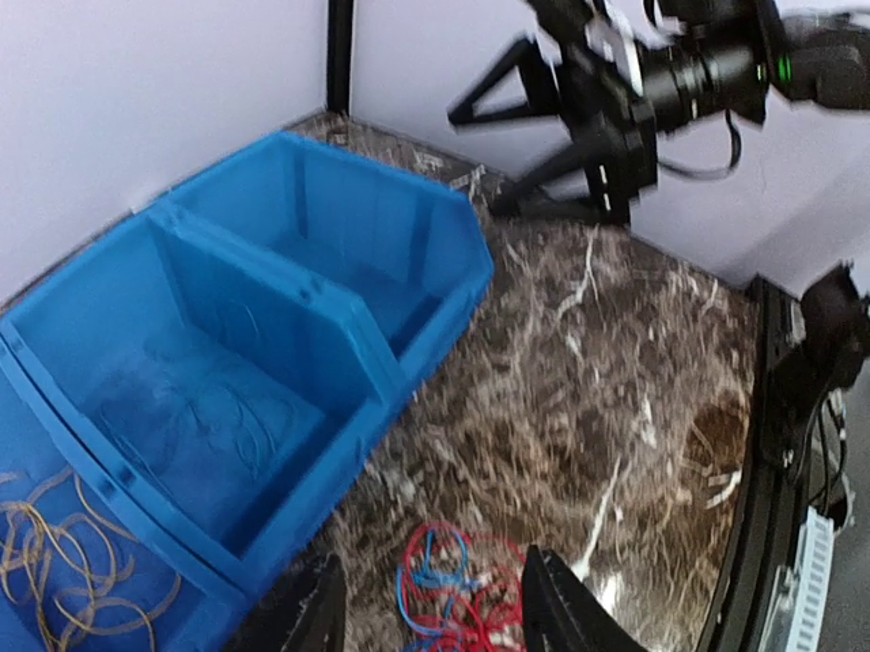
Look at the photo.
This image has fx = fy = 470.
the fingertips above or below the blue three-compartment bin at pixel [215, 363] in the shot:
below
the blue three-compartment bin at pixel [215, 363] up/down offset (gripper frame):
0.08 metres down
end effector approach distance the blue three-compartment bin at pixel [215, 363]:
0.25 metres
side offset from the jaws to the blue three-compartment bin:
0.17 metres to the left
